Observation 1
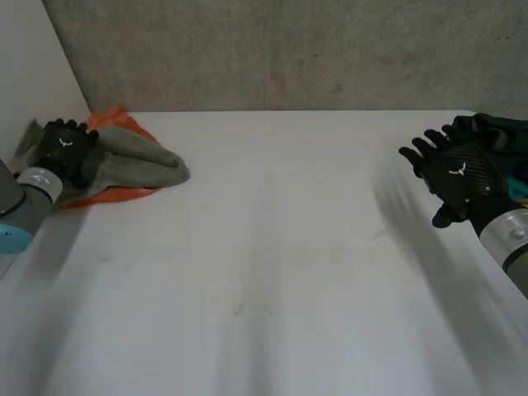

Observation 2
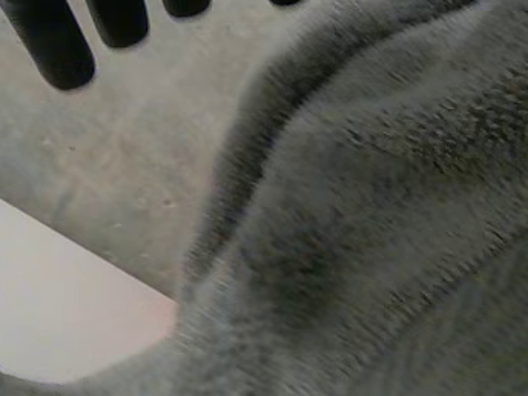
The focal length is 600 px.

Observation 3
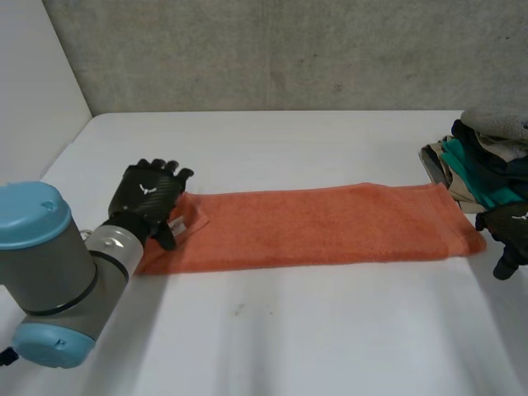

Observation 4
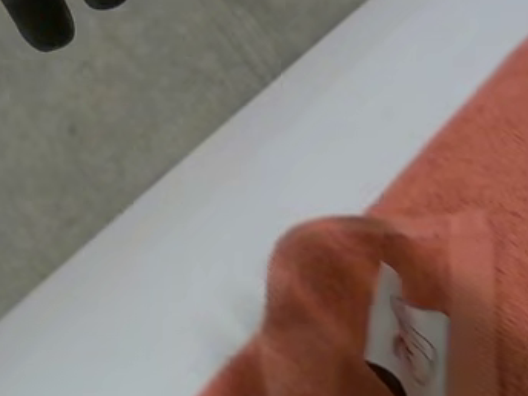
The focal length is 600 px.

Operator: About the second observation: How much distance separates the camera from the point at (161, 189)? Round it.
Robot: 50 cm
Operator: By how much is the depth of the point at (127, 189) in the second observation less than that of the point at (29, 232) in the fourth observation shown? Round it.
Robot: 15 cm
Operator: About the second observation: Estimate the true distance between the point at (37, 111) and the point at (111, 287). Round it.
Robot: 15 cm
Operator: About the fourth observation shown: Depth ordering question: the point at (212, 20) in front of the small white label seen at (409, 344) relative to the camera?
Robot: nope
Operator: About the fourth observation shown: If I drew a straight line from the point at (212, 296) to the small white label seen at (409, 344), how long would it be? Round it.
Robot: 16 cm
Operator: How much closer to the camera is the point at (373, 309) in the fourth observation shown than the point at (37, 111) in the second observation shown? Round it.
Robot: 22 cm
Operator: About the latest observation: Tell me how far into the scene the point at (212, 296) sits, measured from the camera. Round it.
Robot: 37 cm
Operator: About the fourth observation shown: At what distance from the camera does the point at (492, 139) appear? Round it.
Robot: 31 cm
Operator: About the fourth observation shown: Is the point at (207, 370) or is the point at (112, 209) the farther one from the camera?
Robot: the point at (112, 209)
